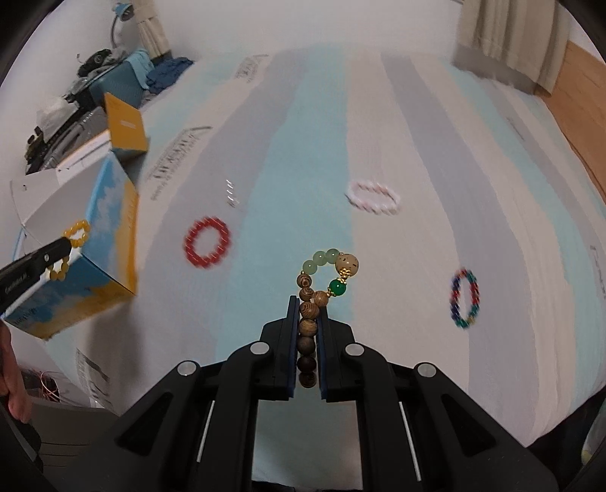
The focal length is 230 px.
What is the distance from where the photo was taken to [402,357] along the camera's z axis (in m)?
0.22

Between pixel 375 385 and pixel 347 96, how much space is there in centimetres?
66.8

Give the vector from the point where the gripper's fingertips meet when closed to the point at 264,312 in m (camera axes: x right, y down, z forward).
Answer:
(-0.050, 0.037, 0.123)

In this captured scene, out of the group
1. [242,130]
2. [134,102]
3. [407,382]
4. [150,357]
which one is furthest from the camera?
[134,102]

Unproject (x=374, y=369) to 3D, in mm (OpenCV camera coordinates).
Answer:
(20, 37, 62)

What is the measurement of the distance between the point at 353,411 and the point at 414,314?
0.13 meters

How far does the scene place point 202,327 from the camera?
243 millimetres

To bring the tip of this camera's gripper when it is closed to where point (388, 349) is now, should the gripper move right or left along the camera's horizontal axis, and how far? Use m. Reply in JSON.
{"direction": "right", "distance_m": 0.085}

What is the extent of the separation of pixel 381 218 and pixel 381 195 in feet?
0.14

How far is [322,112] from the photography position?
0.49 meters

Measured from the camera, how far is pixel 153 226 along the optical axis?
1.063 feet

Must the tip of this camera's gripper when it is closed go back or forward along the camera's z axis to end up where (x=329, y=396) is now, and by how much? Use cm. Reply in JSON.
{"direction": "back", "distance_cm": 6.9}

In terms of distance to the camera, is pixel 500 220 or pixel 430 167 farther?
pixel 430 167

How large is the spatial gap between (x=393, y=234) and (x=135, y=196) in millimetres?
457

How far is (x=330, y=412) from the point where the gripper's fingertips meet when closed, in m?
0.15

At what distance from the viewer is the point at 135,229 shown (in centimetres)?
32.5

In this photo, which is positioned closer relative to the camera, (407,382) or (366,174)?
(407,382)

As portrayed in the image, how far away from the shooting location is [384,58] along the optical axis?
700mm

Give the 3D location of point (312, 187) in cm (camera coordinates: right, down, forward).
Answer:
(0.6, -9.0, 34.8)

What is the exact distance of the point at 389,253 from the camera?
281 millimetres

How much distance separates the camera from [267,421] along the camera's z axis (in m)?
0.19

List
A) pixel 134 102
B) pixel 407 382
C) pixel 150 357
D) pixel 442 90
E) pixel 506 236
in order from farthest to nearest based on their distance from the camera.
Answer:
1. pixel 134 102
2. pixel 442 90
3. pixel 506 236
4. pixel 150 357
5. pixel 407 382

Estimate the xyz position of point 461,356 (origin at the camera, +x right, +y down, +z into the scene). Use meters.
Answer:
(0.178, 0.128, 0.208)

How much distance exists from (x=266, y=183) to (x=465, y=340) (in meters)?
0.36

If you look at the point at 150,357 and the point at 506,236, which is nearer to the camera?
the point at 150,357

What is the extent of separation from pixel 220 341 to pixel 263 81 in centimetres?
78.5

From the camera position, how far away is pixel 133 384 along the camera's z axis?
199 millimetres
